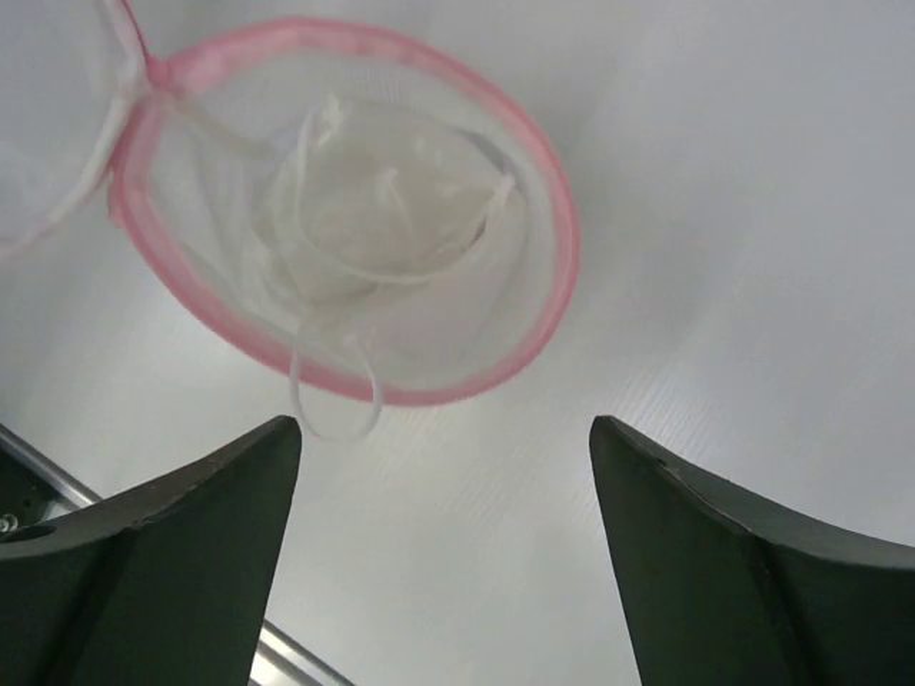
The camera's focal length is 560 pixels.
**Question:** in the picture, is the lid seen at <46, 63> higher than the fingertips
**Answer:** Yes.

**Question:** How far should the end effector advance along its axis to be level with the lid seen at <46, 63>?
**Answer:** ~32.2 centimetres.

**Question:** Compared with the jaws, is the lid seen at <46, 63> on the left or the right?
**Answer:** Left.

